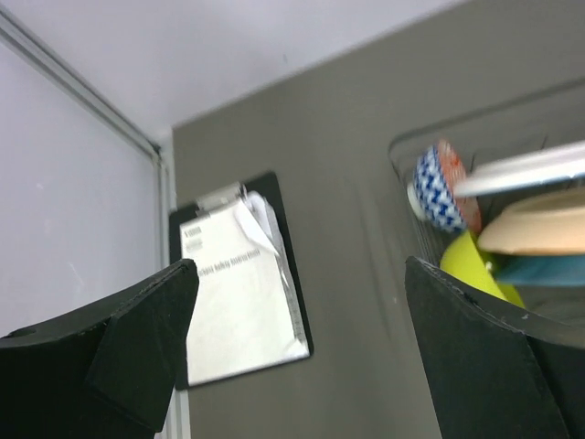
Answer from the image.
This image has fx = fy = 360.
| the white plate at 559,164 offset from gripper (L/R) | 0.210m right |
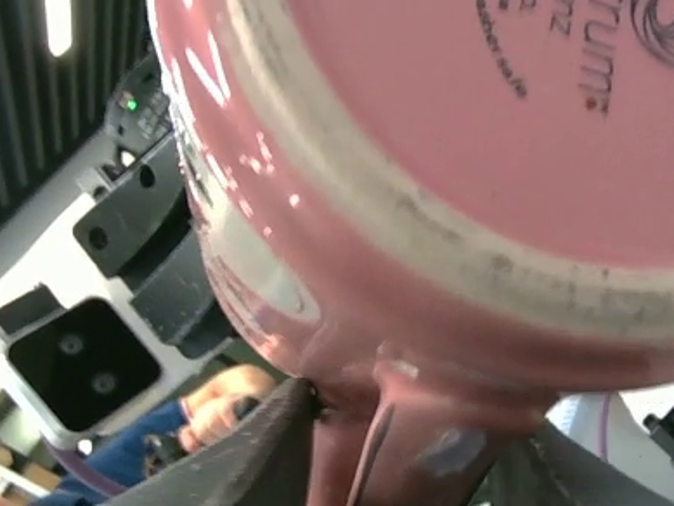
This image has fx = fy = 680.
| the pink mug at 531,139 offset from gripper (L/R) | 0.015m right |
